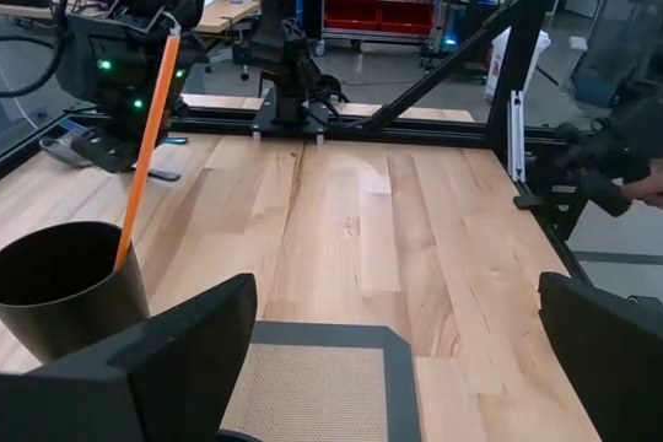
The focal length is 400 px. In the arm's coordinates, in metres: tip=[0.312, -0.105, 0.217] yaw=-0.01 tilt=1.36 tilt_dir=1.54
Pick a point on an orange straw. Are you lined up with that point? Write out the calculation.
Orange straw: at (145, 146)
Spot straight below the gripper: below the image
Gap right in the image: about -0.133 m
Gap up in the image: about 0.128 m
Image right, in the arm's axes = (cos(yaw), sin(yaw)) = (cos(-0.01), sin(-0.01)) = (1.000, -0.010)
Image up, in the arm's axes = (-sin(yaw), cos(yaw)) = (0.010, 1.000)
Move = gap right * image right + gap up * image up = -0.133 * (1.000, -0.010) + 0.128 * (0.010, 1.000) = (-0.132, 0.129) m
Goal = tip + move = (0.312, -0.105) + (-0.132, 0.129) = (0.180, 0.024) m
Length of the move = sqrt((-0.132)^2 + 0.129^2) = 0.185 m
Lined up (within 0.02 m)? 0.185 >= 0.02, so no
